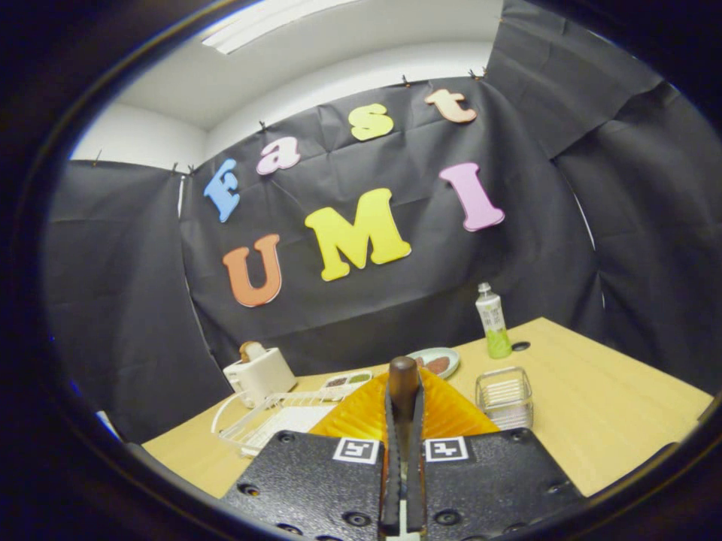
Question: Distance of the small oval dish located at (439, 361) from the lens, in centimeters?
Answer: Roughly 59.0 cm.

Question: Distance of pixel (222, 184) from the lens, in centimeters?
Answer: Roughly 101.8 cm.

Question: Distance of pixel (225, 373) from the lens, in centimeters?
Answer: Roughly 56.1 cm.

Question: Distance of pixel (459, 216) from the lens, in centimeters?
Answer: Roughly 80.5 cm.

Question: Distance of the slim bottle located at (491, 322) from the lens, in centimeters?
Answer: Roughly 49.0 cm.

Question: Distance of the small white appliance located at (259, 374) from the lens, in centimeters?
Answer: Roughly 59.9 cm.

